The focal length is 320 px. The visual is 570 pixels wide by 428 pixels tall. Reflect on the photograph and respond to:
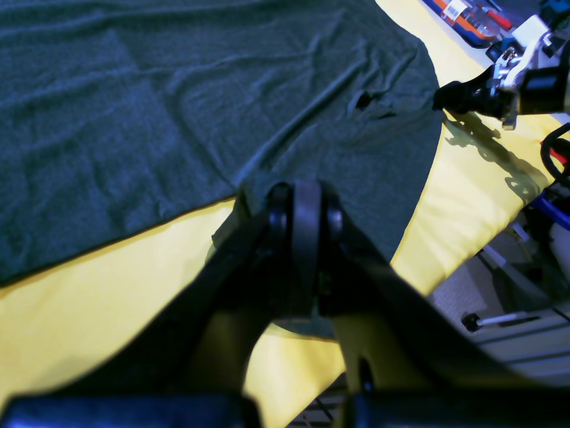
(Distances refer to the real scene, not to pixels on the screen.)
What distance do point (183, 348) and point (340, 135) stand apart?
0.36 meters

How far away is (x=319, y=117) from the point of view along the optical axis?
15.31 inches

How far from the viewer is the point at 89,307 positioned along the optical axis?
0.21 meters

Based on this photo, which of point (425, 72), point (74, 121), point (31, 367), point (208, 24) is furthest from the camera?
point (425, 72)

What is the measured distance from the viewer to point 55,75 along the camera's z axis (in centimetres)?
27.6

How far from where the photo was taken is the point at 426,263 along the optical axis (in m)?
0.33

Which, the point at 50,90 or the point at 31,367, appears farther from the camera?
the point at 50,90

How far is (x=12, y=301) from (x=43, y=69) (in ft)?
0.63

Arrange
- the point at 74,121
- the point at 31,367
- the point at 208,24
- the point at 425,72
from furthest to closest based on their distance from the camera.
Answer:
the point at 425,72 → the point at 208,24 → the point at 74,121 → the point at 31,367

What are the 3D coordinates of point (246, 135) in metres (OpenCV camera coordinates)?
(-0.039, -0.080, 0.330)

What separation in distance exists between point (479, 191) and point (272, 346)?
0.36 meters

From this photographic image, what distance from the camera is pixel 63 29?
29.8 cm

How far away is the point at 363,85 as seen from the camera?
0.46 metres

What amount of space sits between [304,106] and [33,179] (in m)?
0.27

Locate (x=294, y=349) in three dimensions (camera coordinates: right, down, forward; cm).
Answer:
(0.7, 10.2, 24.2)

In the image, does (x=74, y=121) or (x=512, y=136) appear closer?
(x=74, y=121)

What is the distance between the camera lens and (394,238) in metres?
0.33

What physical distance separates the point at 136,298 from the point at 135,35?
270 mm

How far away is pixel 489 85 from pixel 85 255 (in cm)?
51.0

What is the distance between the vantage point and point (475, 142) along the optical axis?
49.6cm

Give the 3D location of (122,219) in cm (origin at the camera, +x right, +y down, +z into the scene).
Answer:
(-12.0, 0.4, 24.3)

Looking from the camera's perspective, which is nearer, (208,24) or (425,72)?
(208,24)

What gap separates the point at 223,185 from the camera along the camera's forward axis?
0.29 meters
